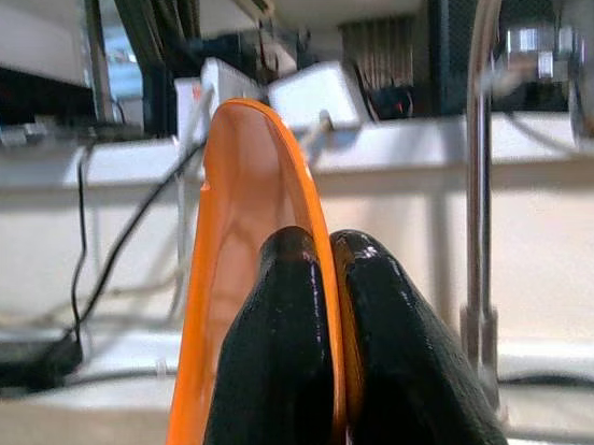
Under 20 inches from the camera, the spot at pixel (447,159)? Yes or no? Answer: yes
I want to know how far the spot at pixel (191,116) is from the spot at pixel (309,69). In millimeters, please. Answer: 121 millimeters
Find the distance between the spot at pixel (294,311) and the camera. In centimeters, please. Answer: 6.3 centimeters
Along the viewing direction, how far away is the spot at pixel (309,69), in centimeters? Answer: 36.3 centimeters
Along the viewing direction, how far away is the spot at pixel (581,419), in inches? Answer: 13.8 inches
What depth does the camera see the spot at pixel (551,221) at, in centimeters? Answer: 37.5 centimeters
